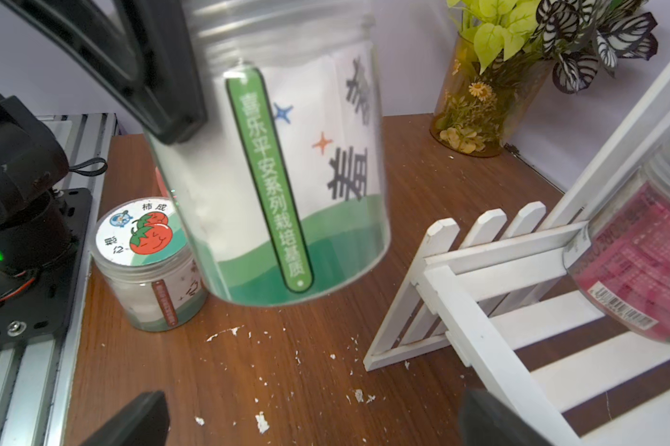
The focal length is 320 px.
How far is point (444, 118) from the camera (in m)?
0.627
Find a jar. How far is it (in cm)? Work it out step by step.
Location: (139, 246)
Edge pixels: (123, 204), (169, 328)
Span in pixels = √((169 - 123)² + (328 - 204)²) = 132 px
True span ≈ 11.8 cm
Depth = focal length · true span / span in pixels = 320 · 11.8 / 132 = 28.6 cm
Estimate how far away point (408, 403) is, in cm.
29.0
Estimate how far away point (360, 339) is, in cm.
33.2
